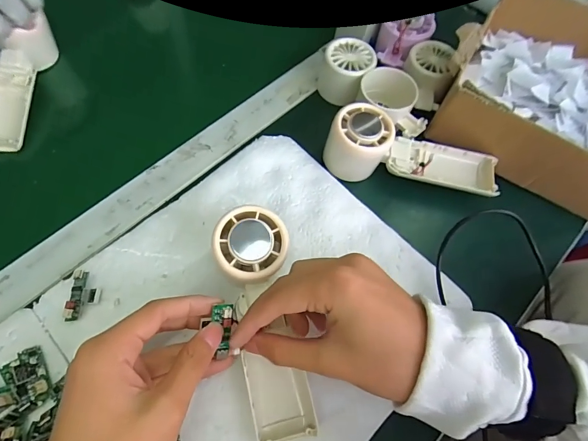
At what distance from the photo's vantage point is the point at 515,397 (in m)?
0.200

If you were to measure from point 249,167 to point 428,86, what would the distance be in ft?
0.684

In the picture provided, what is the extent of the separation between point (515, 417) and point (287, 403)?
5.38 inches

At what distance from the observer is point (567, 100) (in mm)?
375

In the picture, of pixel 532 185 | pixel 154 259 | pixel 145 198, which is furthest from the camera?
pixel 532 185

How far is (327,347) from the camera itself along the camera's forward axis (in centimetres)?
21.8

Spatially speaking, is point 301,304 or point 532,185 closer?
point 301,304

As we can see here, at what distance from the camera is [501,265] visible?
1.151ft

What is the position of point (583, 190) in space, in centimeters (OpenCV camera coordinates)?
(26.2, -2.7, 34.4)

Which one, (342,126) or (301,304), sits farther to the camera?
(342,126)

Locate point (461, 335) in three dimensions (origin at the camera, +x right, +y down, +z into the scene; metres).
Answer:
(0.095, 0.066, 0.212)

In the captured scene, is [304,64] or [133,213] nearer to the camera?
[133,213]

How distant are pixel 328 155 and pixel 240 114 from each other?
4.34 inches

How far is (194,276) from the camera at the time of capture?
0.296 meters

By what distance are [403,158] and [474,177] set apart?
0.081 metres

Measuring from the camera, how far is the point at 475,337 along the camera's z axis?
0.696 feet

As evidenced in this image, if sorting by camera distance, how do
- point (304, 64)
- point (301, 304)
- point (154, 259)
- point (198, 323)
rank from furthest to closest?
1. point (304, 64)
2. point (154, 259)
3. point (198, 323)
4. point (301, 304)

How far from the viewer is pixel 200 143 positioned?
365 millimetres

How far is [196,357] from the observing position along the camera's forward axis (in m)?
0.220

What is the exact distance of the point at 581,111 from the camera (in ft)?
1.254

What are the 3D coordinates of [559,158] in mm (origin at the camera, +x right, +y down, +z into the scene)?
(235, -55, 334)

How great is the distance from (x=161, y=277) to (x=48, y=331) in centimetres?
9.2

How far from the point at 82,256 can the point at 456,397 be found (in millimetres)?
298
